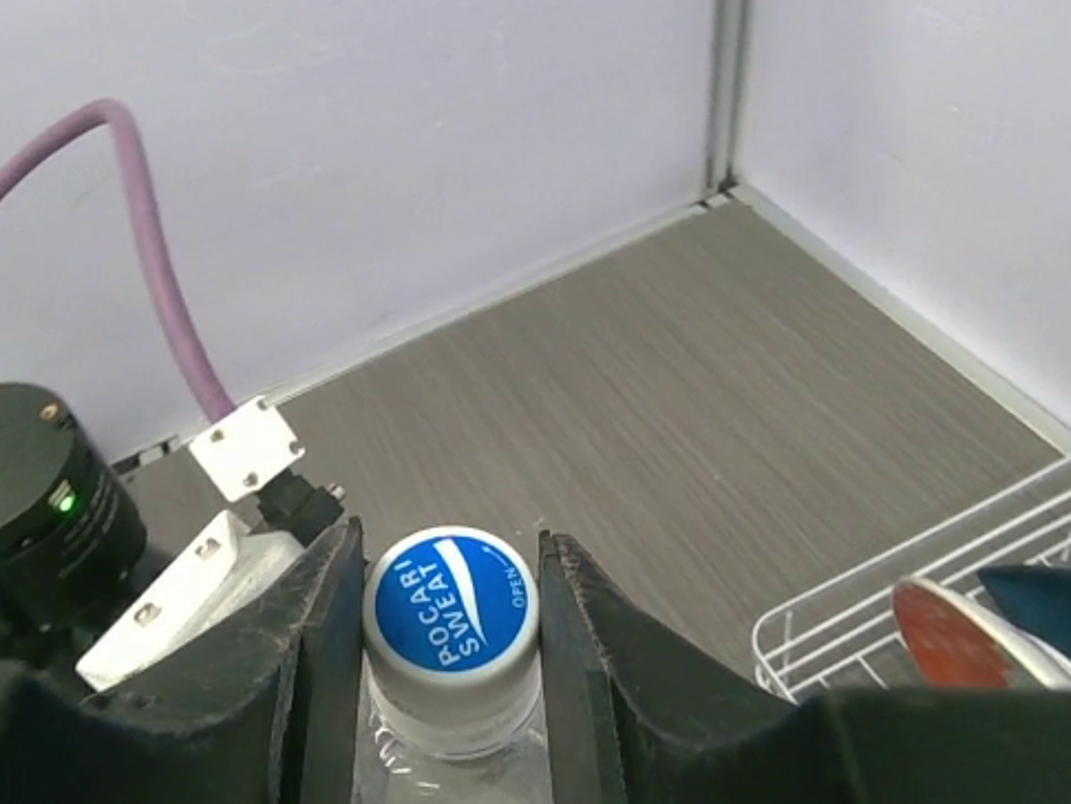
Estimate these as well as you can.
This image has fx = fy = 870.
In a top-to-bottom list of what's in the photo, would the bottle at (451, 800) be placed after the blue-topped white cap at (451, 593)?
yes
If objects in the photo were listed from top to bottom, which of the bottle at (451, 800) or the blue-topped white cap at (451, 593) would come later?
the bottle
